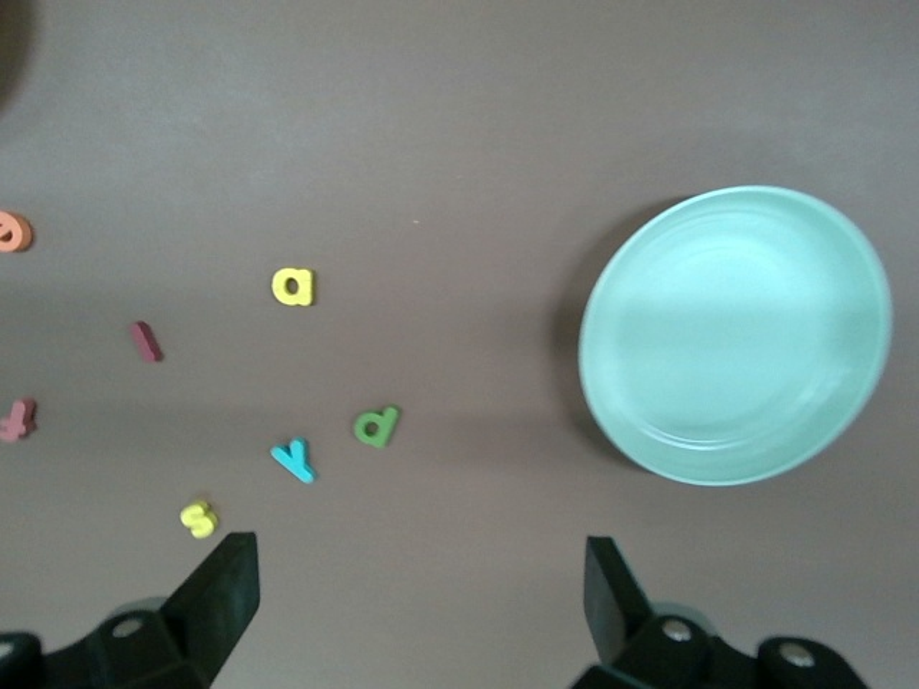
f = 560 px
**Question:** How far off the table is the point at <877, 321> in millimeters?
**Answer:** 25 millimeters

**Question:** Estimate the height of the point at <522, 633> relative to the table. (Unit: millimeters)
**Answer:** 0 millimeters

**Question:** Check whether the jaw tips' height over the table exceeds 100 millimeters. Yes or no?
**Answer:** yes

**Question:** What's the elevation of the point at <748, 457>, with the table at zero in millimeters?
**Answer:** 16 millimeters

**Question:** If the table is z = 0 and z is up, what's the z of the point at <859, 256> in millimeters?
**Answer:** 24 millimeters

